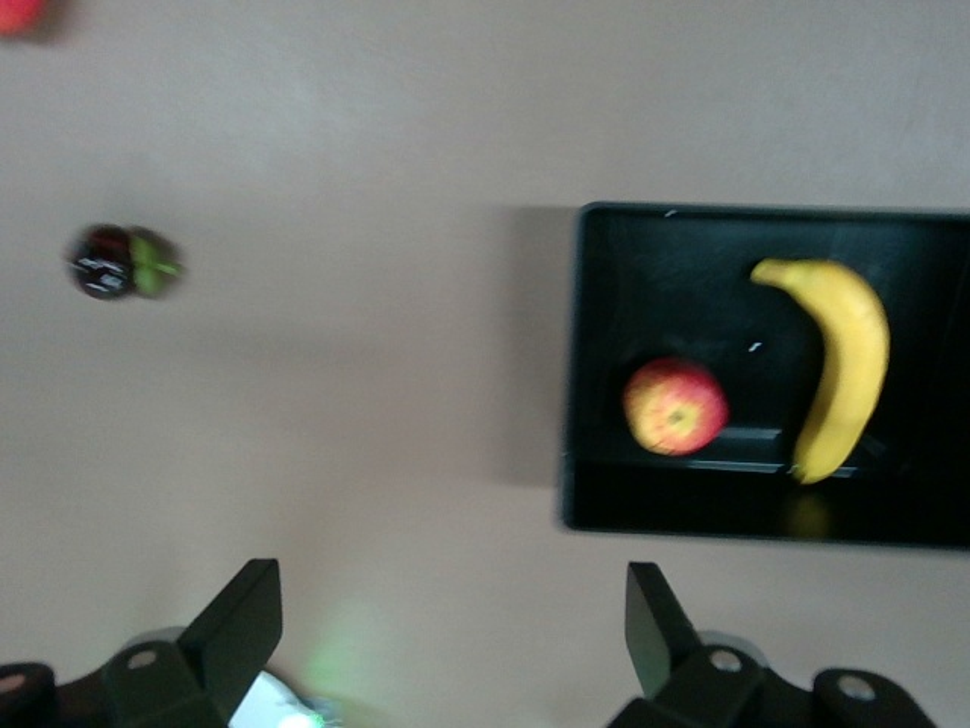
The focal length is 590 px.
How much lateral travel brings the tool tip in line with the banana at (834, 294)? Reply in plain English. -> Measured sideways from the fingers, the position of the banana at (834, 294) is 26.8 cm right.
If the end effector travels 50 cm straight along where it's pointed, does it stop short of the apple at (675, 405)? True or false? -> False
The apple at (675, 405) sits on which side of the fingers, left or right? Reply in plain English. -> The apple at (675, 405) lies to the gripper's right.
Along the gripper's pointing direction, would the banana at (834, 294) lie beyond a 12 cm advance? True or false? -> True
